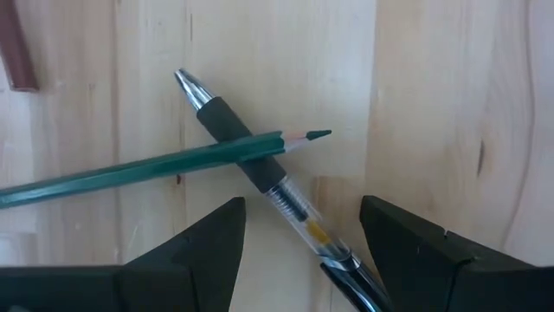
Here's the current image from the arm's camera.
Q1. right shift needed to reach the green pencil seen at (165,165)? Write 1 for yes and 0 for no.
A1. 0

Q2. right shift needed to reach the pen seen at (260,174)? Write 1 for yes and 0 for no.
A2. 0

